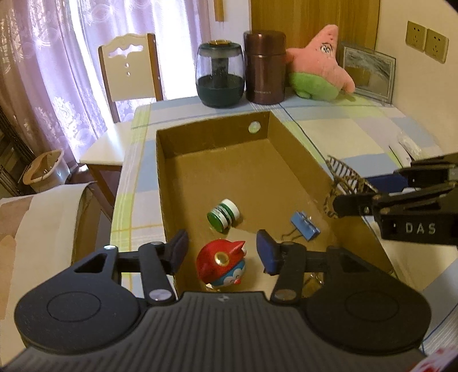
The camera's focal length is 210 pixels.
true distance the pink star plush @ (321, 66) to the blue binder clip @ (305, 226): 433 millimetres
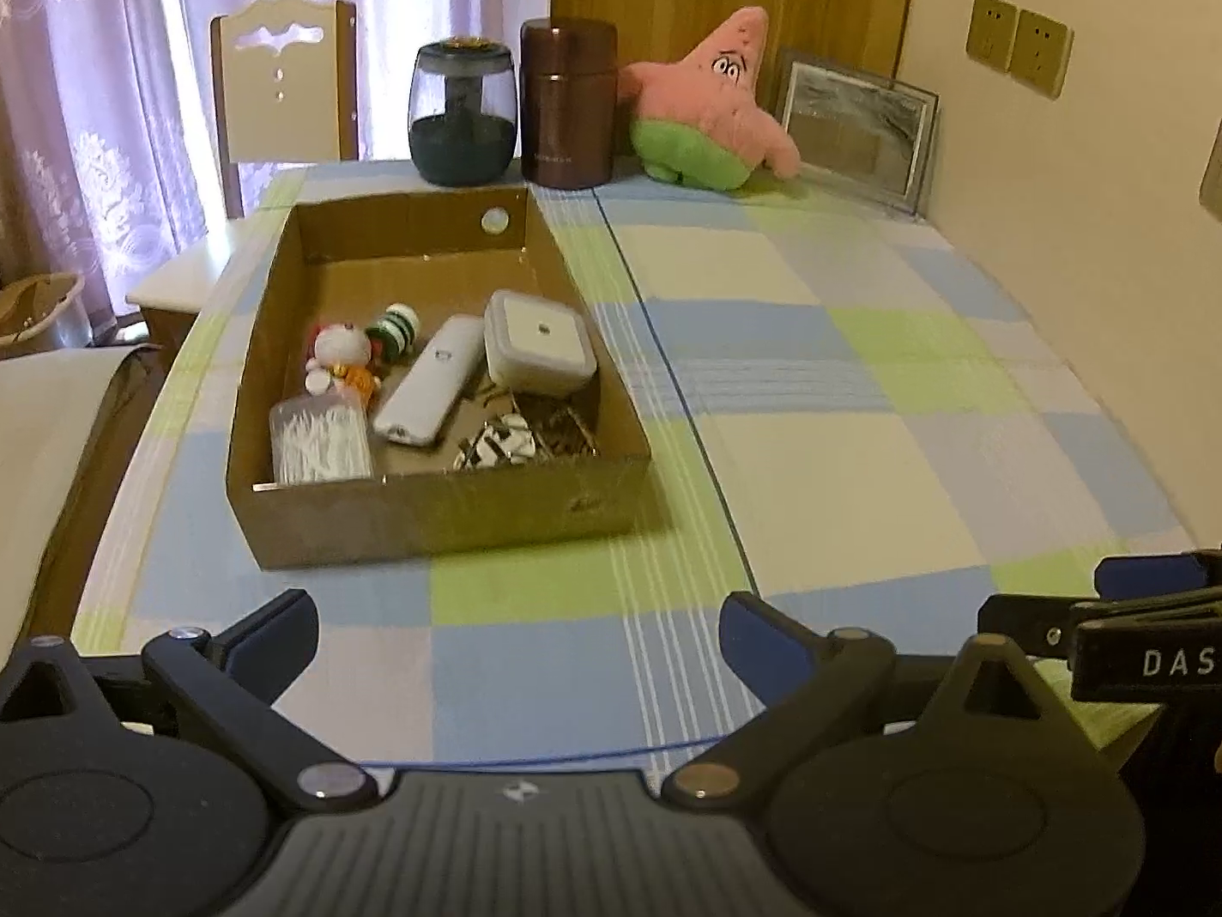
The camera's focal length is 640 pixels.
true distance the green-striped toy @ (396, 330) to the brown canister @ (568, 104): 370 millimetres
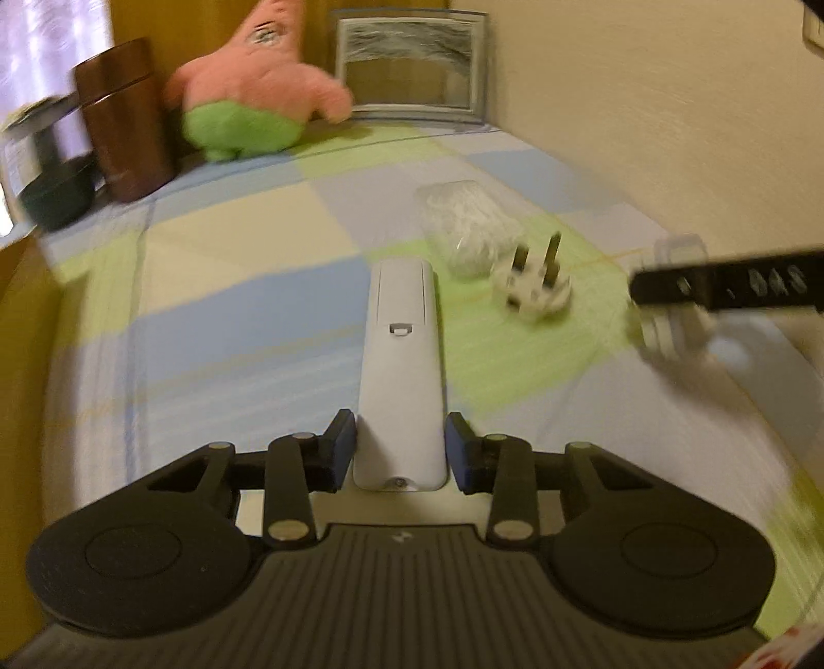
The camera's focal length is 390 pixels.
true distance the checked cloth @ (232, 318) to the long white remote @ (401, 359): 117 millimetres
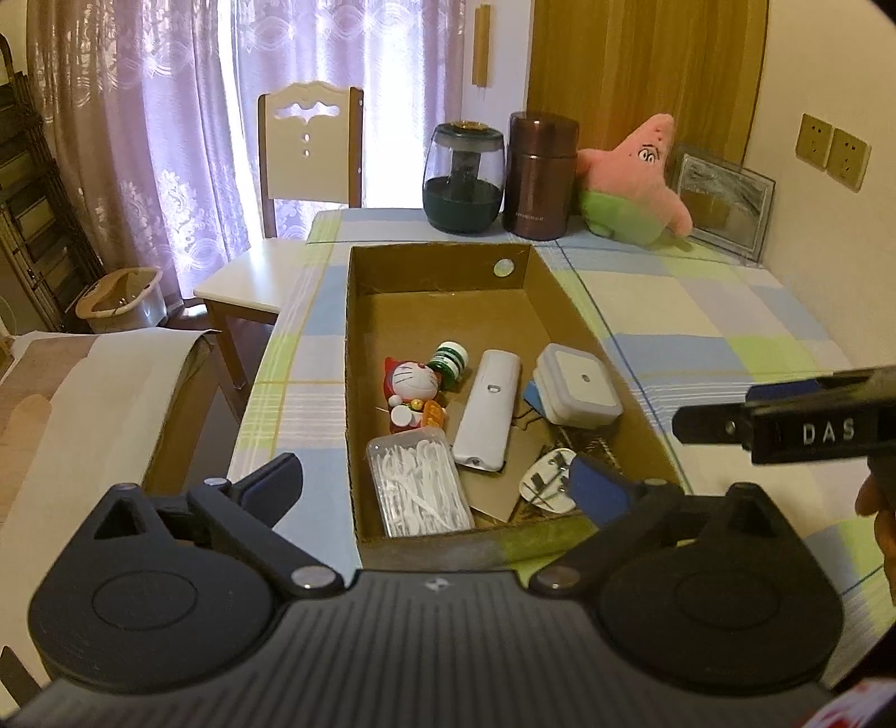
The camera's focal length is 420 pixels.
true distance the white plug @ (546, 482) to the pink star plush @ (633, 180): 509 millimetres
